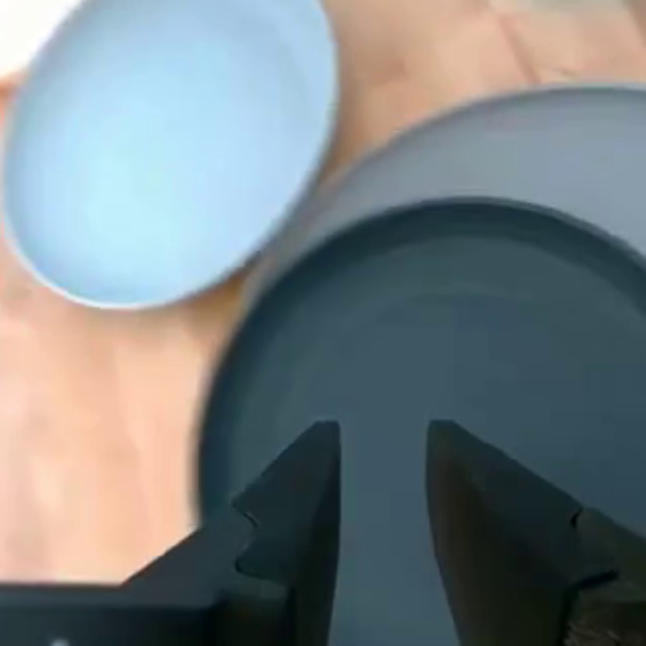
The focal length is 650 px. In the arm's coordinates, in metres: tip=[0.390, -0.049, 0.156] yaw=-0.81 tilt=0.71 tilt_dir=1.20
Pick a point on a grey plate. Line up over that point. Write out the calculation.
Grey plate: at (470, 311)
Where the gripper would land: (498, 500)
Gap right in the image ≈ -0.003 m
Gap up in the image ≈ 0.072 m
Image right, in the arm's axes = (cos(yaw), sin(yaw)) = (cos(-0.81), sin(-0.81)) = (0.689, -0.724)
Image up, in the arm's axes = (-sin(yaw), cos(yaw)) = (0.724, 0.689)
Move = gap right × image right + gap up × image up = -0.003 × (0.689, -0.724) + 0.072 × (0.724, 0.689) = (0.050, 0.052) m
Goal = tip + move = (0.390, -0.049) + (0.050, 0.052) = (0.440, 0.003) m
Length of the move = √(0.050² + 0.052²) = 0.072 m
Lined up already (within 0.02 m)? 0.072 ≥ 0.02, so no
